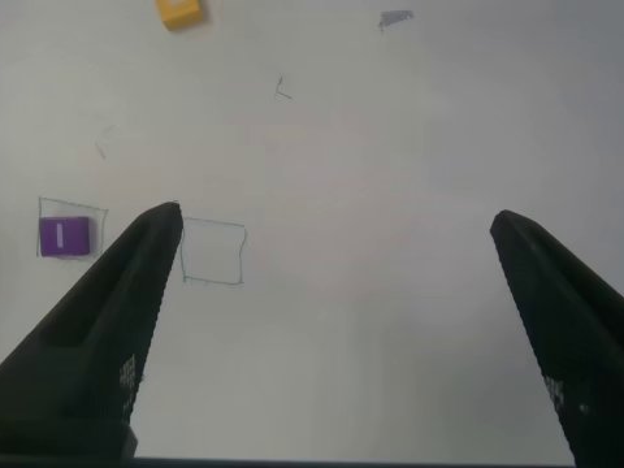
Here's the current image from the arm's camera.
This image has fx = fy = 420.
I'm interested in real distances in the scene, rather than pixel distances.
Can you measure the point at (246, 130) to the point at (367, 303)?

16.9 cm.

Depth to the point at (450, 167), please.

34.4 cm.

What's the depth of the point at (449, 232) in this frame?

34.7 cm.

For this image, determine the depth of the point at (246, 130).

33.1 cm.

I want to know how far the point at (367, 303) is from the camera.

34.5 cm.

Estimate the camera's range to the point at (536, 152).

34.9 cm.

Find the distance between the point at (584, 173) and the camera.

35.2 cm.

